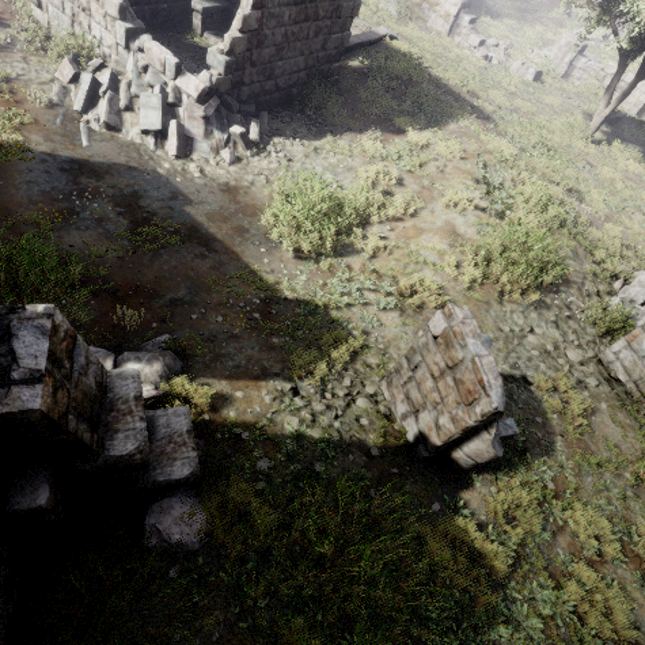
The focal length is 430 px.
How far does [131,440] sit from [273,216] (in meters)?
6.08

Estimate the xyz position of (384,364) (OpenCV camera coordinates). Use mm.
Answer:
(963, 668, 6704)

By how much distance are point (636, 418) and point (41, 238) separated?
10080mm

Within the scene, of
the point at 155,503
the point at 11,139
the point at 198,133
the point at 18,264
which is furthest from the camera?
the point at 198,133

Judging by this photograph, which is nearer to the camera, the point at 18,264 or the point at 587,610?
the point at 587,610

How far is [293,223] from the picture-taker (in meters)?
8.60

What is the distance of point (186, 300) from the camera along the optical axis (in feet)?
22.7

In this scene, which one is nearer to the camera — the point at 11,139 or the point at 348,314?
the point at 348,314

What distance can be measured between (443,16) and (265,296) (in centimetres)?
2435

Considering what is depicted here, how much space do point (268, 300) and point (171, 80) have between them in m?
6.53

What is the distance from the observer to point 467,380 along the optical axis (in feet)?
15.7

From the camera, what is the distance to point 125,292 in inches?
263

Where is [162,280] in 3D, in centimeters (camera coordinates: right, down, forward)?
(-260, -66, 707)

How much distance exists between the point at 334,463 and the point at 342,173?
7970mm

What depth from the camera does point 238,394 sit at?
5.83 metres

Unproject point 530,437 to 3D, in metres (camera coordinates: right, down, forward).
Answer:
(3.07, 1.72, 6.37)

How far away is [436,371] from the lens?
5263 millimetres

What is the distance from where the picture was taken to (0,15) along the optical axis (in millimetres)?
11895

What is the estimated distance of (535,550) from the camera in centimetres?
501

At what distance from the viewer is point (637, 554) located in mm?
5350

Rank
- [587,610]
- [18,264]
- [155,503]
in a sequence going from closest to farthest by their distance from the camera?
[155,503] < [587,610] < [18,264]

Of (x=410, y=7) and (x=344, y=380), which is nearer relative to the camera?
(x=344, y=380)

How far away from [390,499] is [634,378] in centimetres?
560
